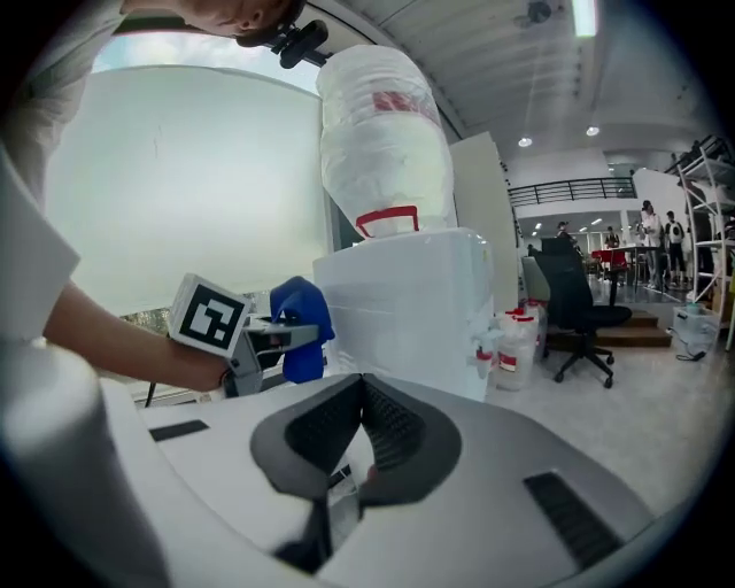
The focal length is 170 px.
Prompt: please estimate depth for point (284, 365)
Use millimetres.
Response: From the viewpoint of this photo, point (284, 365) is 256 millimetres away.

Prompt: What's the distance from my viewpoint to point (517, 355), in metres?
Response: Point (517, 355) lies at roughly 0.801 metres from the camera.

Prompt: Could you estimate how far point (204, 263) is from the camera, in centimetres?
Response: From the viewpoint of this photo, point (204, 263) is 51.5 centimetres away.

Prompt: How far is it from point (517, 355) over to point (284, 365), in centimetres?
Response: From point (517, 355) to point (284, 365) it is 118.7 centimetres.

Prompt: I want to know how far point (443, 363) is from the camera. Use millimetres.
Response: Point (443, 363) is at a depth of 171 millimetres.

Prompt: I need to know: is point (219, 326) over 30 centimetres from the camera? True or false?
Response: False

